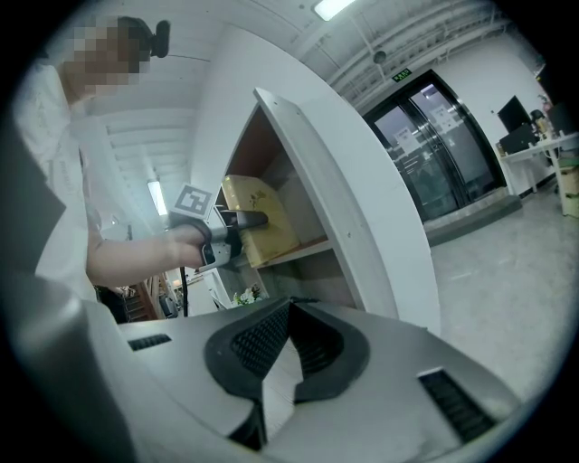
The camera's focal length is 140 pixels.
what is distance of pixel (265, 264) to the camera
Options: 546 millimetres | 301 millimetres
301 millimetres
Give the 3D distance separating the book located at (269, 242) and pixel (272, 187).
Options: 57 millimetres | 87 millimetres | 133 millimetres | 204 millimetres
204 millimetres
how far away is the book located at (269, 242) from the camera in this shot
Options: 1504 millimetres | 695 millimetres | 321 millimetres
321 millimetres
